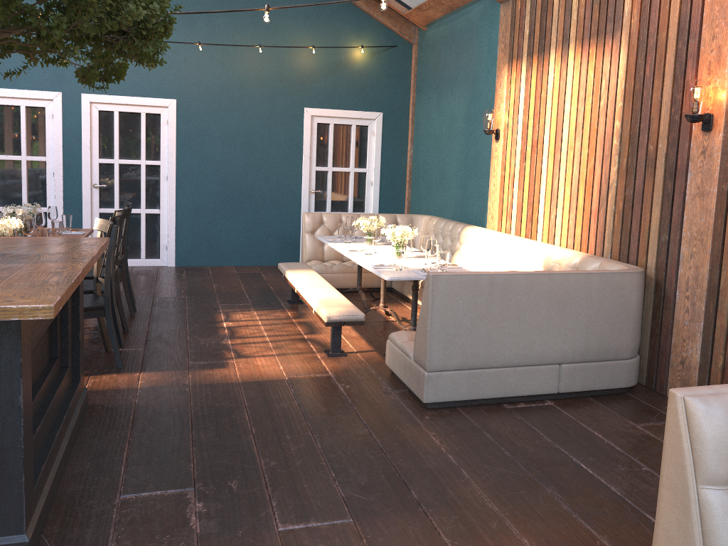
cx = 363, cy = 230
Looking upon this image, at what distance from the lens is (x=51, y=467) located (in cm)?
277

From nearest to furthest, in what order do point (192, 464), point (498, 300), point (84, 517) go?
1. point (84, 517)
2. point (192, 464)
3. point (498, 300)

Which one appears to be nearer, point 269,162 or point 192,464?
point 192,464

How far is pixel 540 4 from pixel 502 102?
3.47ft

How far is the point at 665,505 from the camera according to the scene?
6.43 feet

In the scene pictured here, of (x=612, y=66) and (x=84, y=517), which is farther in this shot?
(x=612, y=66)

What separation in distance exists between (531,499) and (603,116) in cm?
315

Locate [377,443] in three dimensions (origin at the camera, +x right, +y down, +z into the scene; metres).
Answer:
(0.08, 1.16, 3.41)

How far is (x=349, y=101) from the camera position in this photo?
8860 millimetres

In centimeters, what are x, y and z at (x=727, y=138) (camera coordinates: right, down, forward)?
(221, -56, 382)

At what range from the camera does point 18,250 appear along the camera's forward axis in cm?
318

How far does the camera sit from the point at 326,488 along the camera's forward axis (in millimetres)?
2926

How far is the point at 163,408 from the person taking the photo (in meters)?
3.76

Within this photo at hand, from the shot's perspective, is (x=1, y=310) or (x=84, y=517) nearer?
(x=1, y=310)

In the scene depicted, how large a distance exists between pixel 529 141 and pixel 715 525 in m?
4.55

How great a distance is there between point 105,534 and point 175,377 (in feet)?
5.92

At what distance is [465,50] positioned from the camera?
7.49 m

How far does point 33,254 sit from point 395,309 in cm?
399

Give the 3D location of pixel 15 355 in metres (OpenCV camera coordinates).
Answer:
(-1.22, 0.44, 2.21)

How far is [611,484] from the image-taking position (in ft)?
10.1

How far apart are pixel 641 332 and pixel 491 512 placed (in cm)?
232

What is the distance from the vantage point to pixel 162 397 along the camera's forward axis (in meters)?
3.92

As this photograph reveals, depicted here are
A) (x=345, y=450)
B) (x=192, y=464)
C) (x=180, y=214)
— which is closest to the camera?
(x=192, y=464)
